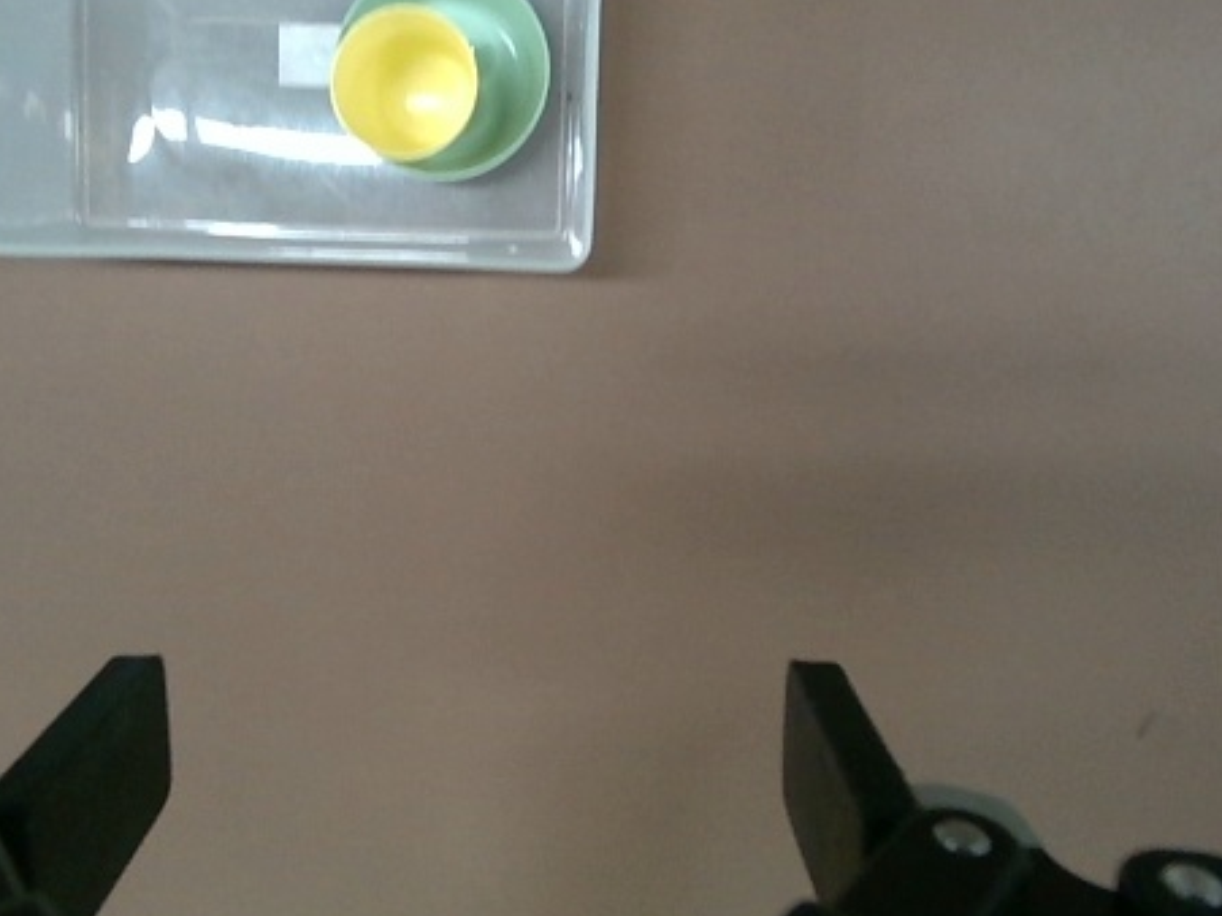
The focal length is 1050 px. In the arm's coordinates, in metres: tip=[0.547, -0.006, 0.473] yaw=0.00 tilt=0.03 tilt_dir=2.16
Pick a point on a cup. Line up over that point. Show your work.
Cup: at (405, 79)
Spot straight below the gripper: (542, 384)
Offset right in the image ≈ -0.067 m
Offset up in the image ≈ 0.169 m
Image right, in the arm's axes = (cos(yaw), sin(yaw)) = (cos(0.00), sin(0.00)) = (1.000, 0.000)
Image up, in the arm's axes = (-sin(yaw), cos(yaw)) = (0.000, 1.000)
Move = offset right × image right + offset up × image up = -0.067 × (1.000, 0.000) + 0.169 × (0.000, 1.000) = (-0.067, 0.169) m
Target = tip + move = (0.547, -0.006) + (-0.067, 0.169) = (0.480, 0.163) m
Distance to move = √((-0.067)² + 0.169²) = 0.182 m
Lined up before moving (within 0.02 m)? 0.182 ≥ 0.02, so no
